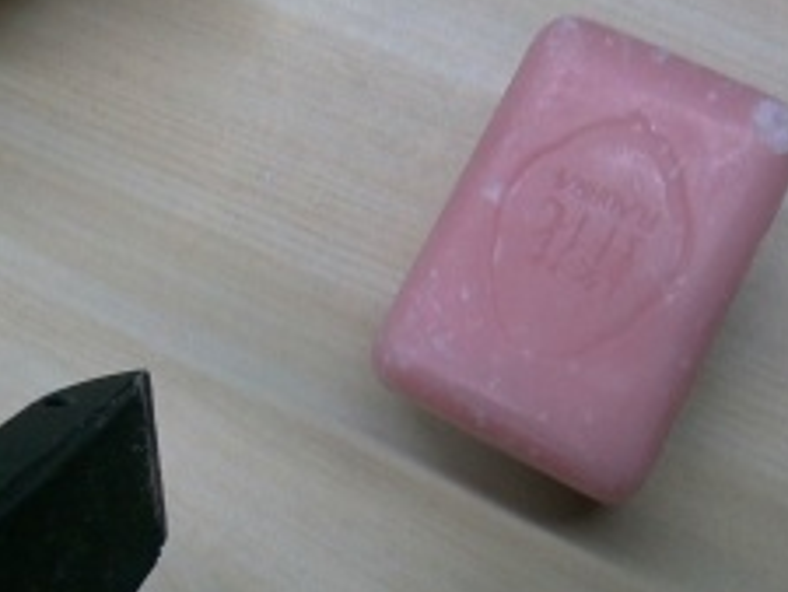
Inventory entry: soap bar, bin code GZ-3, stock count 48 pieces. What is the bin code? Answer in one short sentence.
The bin code is GZ-3.
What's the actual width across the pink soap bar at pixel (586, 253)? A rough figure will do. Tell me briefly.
Close to 2 inches.
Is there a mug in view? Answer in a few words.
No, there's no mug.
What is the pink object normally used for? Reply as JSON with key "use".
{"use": "washing hands or body"}
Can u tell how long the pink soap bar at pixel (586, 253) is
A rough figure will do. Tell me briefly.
It comes to about 3 inches.
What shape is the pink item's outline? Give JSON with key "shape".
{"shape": "rounded rectangle"}
